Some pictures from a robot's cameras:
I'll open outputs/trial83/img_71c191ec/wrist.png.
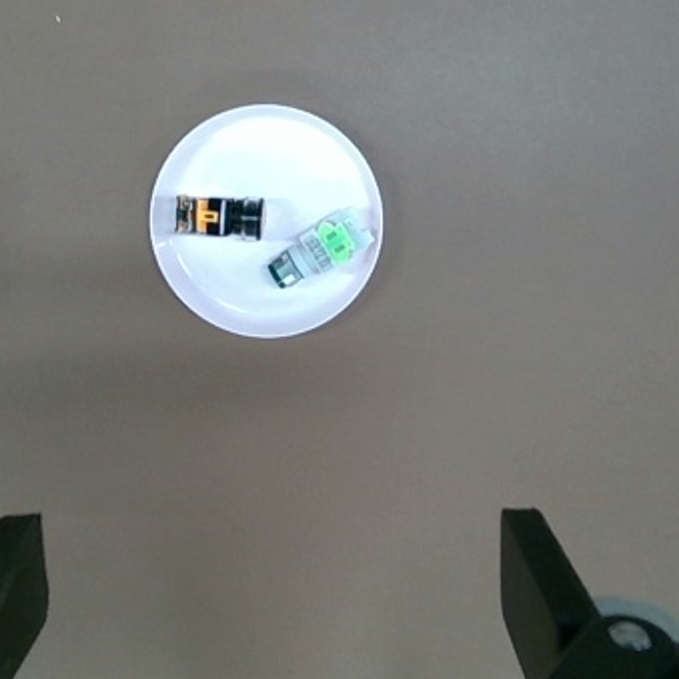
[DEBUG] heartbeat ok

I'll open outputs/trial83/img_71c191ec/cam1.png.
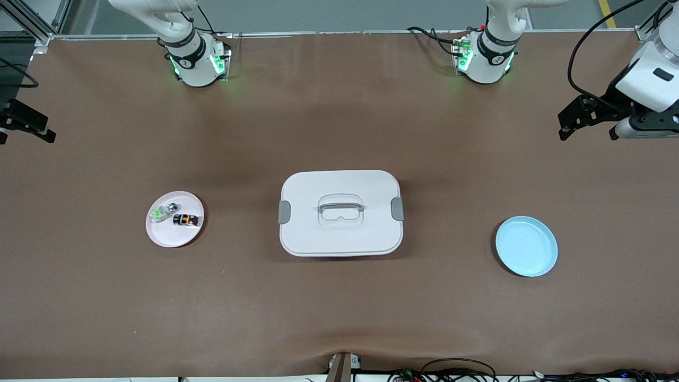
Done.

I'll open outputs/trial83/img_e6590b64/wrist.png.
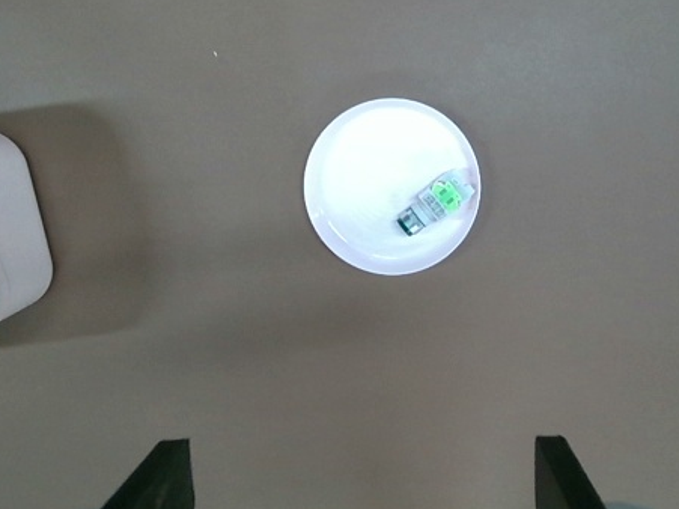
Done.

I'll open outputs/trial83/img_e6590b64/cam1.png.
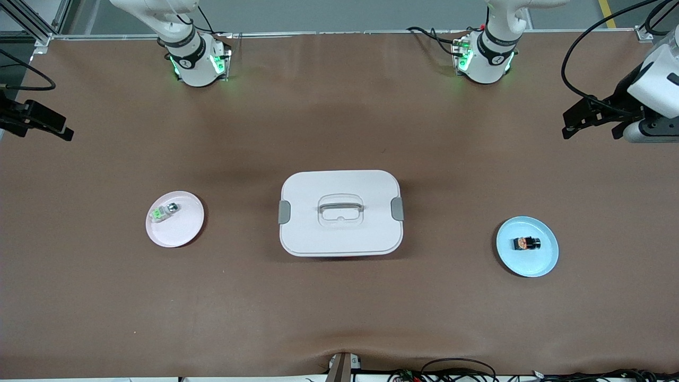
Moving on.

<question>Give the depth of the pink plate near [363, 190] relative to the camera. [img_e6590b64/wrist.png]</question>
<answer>0.622 m</answer>
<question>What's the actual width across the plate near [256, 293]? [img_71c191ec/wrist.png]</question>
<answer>0.186 m</answer>
